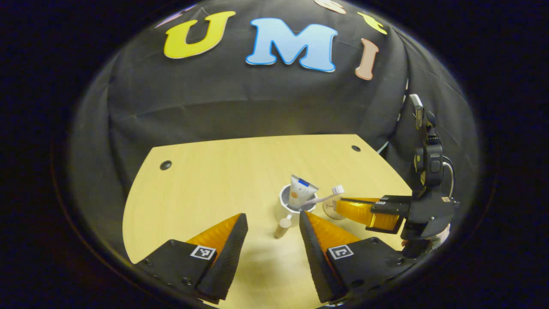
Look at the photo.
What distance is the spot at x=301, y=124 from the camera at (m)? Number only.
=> 0.659
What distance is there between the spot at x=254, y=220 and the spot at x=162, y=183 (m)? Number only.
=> 0.380
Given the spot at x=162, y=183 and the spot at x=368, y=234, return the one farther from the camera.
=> spot at x=162, y=183
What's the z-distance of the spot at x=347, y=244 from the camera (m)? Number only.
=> 0.066
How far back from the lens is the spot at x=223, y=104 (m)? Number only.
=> 0.526
